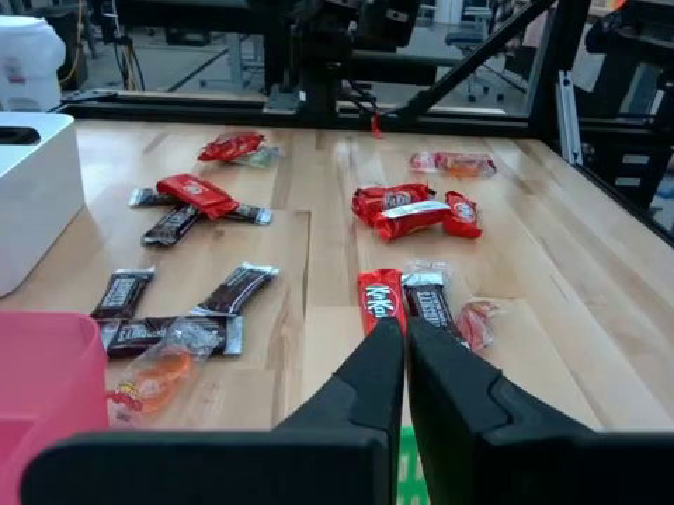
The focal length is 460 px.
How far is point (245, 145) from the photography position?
1.890 feet

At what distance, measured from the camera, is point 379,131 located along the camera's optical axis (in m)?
0.71

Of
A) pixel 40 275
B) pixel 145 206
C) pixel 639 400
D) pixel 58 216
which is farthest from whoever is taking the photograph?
pixel 145 206

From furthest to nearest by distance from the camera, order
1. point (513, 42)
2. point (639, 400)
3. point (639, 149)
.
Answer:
point (639, 149) → point (513, 42) → point (639, 400)

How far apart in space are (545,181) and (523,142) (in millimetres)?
162

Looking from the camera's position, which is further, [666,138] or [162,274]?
[666,138]

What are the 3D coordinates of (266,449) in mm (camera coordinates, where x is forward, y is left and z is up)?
(35, 5, -15)

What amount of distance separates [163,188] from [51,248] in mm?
113

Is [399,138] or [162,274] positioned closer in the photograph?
[162,274]

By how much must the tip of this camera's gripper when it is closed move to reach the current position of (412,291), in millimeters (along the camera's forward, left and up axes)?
(218, -38, -8)

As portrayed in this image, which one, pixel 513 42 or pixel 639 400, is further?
pixel 513 42

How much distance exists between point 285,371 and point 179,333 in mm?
73

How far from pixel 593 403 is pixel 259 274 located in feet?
0.81

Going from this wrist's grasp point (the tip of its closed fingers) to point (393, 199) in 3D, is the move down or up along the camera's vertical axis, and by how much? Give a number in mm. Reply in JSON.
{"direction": "up", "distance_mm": 72}

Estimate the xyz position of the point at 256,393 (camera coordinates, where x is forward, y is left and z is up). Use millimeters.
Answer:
(268, 47, -83)

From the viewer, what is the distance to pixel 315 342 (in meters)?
0.31

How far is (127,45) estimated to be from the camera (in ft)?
3.55

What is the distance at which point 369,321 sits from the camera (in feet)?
1.02

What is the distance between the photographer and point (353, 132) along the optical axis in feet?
2.29

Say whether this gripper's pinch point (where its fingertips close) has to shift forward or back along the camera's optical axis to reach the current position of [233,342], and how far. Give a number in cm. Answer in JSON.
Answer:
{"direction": "forward", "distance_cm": 18.9}

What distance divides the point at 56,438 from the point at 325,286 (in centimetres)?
20.7

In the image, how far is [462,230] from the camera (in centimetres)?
43.2

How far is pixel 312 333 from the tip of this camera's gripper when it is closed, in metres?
0.21

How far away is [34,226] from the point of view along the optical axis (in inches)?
14.21

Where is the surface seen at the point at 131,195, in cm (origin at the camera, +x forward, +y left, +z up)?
(48.0, 21.1, 5.8)

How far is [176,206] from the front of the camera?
17.93 inches

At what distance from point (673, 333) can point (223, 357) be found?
324mm
